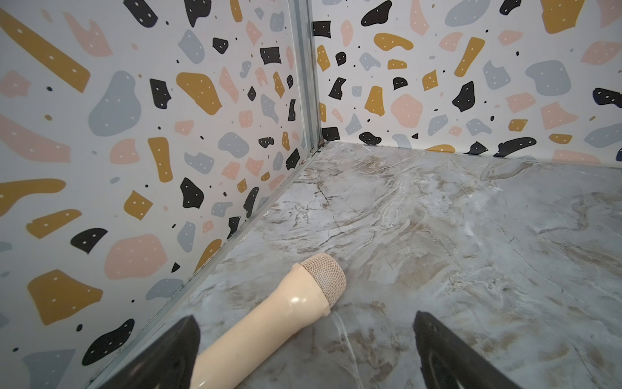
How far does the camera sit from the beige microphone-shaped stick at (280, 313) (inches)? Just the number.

6.7

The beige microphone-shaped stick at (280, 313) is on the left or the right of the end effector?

left

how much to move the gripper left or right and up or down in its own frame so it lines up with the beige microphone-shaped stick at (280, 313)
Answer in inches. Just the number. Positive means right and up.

(-0.9, -2.4)

